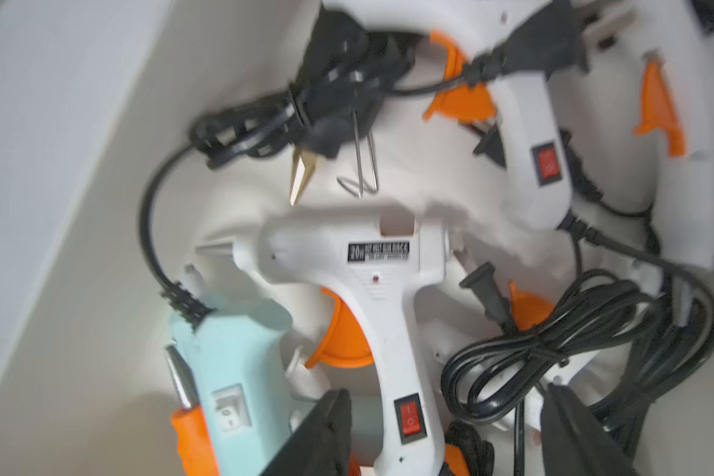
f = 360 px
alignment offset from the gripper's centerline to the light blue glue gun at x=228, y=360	Left 7.7 cm and down 3.1 cm.
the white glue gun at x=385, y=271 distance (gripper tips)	7.3 cm.
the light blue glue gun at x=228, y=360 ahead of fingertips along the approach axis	3.6 cm.
